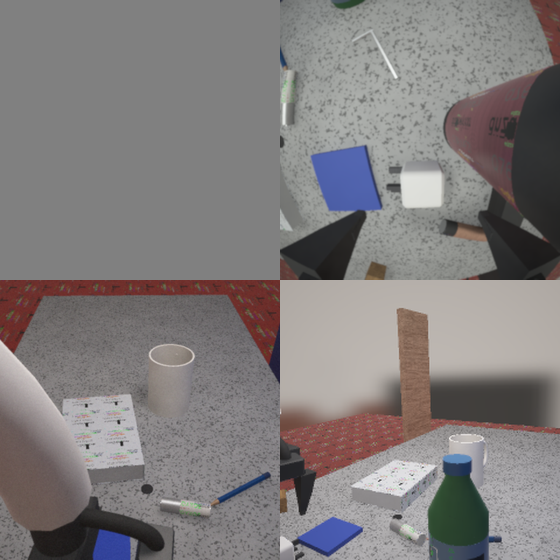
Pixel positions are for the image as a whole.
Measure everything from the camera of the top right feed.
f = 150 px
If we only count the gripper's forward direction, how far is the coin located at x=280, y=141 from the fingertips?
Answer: Roughly 2.3 in.
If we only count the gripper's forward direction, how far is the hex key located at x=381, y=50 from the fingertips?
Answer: Roughly 2.4 in.
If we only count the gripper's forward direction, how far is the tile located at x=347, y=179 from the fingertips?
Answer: Roughly 2.1 in.
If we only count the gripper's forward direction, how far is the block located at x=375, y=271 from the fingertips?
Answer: Roughly 1.6 in.
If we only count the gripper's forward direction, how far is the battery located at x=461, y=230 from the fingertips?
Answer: Roughly 1.8 in.
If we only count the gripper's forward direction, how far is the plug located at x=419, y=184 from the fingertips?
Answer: Roughly 1.0 in.
